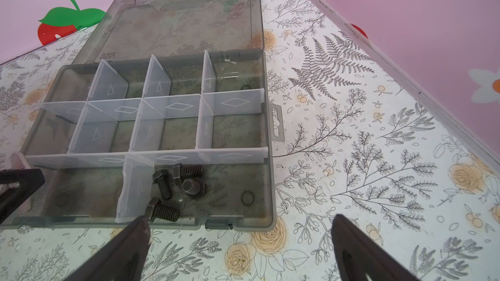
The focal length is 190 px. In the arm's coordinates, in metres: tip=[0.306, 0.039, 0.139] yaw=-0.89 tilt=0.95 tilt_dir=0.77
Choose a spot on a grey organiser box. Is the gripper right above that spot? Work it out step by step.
Grey organiser box: at (139, 112)
Spot straight below the gripper: (252, 227)
Error right in the image ≈ -0.129 m
Error up in the image ≈ 0.109 m
Image right, in the arm's axes = (cos(yaw), sin(yaw)) = (cos(-0.89), sin(-0.89)) = (0.629, -0.777)
Image up, in the arm's axes = (-sin(yaw), cos(yaw)) = (0.777, 0.629)
Move = error right · image right + error up · image up = -0.129 · (0.629, -0.777) + 0.109 · (0.777, 0.629) = (0.004, 0.169) m
Target = tip + move = (0.306, 0.039) + (0.004, 0.169) = (0.310, 0.208) m
Length of the move = √(0.004² + 0.169²) = 0.169 m
Lined up (within 0.02 m)? 0.169 ≥ 0.02, so no
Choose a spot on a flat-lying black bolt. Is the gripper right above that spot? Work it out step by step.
Flat-lying black bolt: at (157, 210)
Spot straight below the gripper: (252, 227)
Error right in the image ≈ -0.108 m
Error up in the image ≈ 0.016 m
Image right, in the arm's axes = (cos(yaw), sin(yaw)) = (cos(-0.89), sin(-0.89)) = (0.629, -0.777)
Image up, in the arm's axes = (-sin(yaw), cos(yaw)) = (0.777, 0.629)
Move = error right · image right + error up · image up = -0.108 · (0.629, -0.777) + 0.016 · (0.777, 0.629) = (-0.056, 0.094) m
Target = tip + move = (0.306, 0.039) + (-0.056, 0.094) = (0.250, 0.133) m
Length of the move = √((-0.056)² + 0.094²) = 0.109 m
Lined up (within 0.02 m)? 0.109 ≥ 0.02, so no
